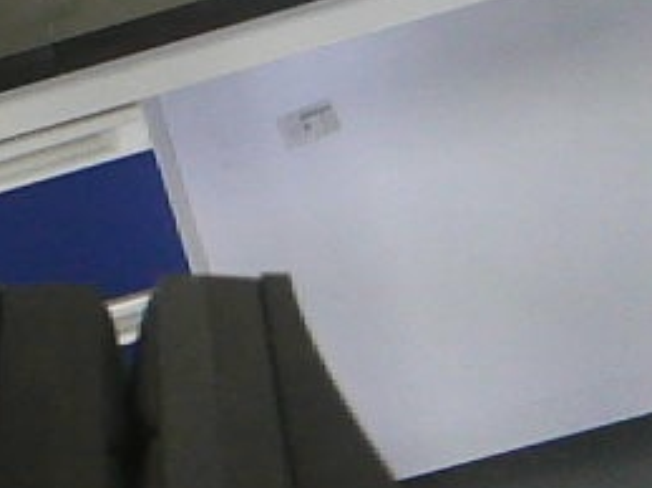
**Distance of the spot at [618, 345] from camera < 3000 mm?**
yes

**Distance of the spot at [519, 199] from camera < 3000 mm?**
yes

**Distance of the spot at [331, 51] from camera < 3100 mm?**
yes

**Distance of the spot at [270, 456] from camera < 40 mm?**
no

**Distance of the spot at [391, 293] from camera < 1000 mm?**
no

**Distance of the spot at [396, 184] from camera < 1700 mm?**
yes

